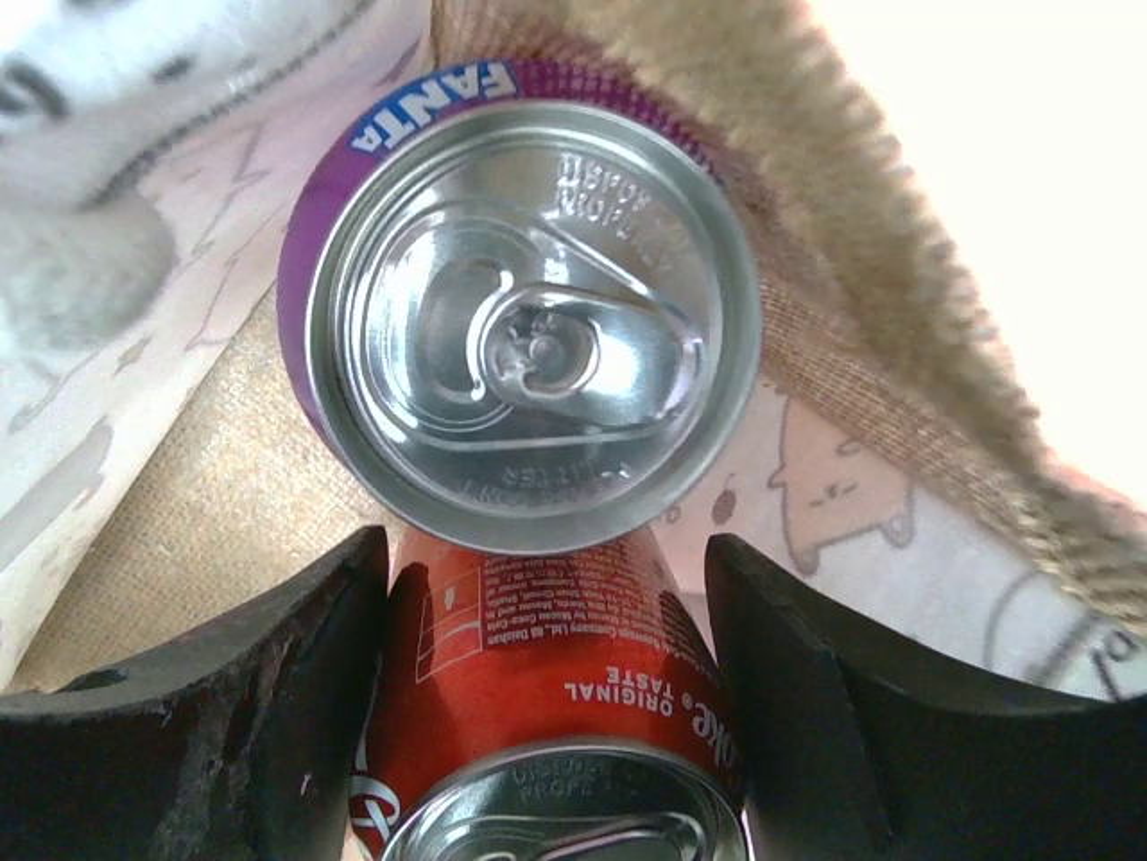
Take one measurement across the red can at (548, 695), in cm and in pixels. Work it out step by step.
True size ≈ 5.1 cm
Endpoints: (377, 695), (721, 695)
Size in pixels = 721 - 377 = 344 px
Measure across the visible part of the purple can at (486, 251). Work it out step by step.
True size ≈ 5.6 cm
Endpoints: (398, 89), (638, 527)
Size in pixels = √((638 - 398)² + (527 - 89)²) = 499 px
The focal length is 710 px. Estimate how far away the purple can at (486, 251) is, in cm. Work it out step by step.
Distance from the camera = focal length × true size / size in pixels = 710 × 5.6 / 499 = 8.0 cm
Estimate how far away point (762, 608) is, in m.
0.099
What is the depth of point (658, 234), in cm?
7.9
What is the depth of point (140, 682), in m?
0.068
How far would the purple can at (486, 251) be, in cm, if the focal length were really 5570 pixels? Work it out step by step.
Distance from the camera = focal length × true size / size in pixels = 5570 × 5.6 / 499 = 62.5 cm
